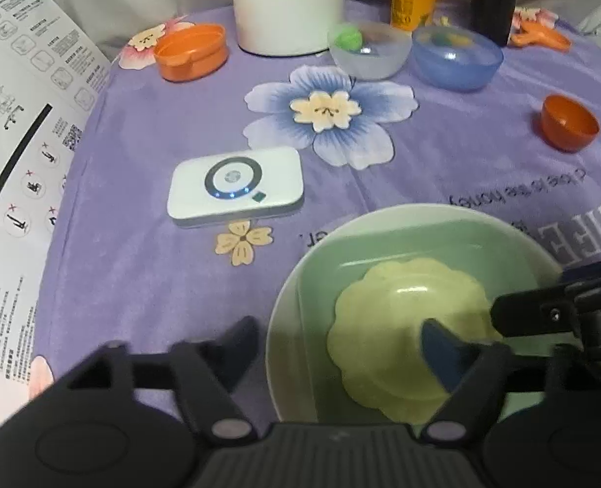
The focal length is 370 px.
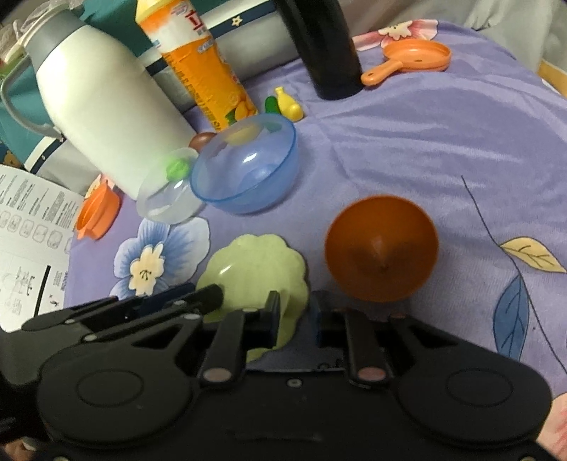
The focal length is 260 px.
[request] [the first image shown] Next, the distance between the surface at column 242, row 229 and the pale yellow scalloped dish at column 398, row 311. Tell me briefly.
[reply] 12.2cm
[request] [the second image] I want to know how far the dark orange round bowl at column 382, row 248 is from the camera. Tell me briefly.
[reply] 16.3cm or so.
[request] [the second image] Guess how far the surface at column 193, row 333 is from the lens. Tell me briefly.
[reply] The camera is 7.5cm from the surface at column 193, row 333.
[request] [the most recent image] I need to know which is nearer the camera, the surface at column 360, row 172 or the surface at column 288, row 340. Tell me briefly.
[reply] Looks like the surface at column 288, row 340.
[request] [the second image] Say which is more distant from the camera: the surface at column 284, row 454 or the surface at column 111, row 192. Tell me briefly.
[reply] That's the surface at column 111, row 192.
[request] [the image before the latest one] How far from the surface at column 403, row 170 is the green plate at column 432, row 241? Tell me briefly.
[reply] I'd say 8.1cm.
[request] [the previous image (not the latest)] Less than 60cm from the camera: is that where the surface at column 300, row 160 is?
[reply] yep
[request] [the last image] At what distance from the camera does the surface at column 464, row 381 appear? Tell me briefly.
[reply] It's roughly 4.6cm from the lens.
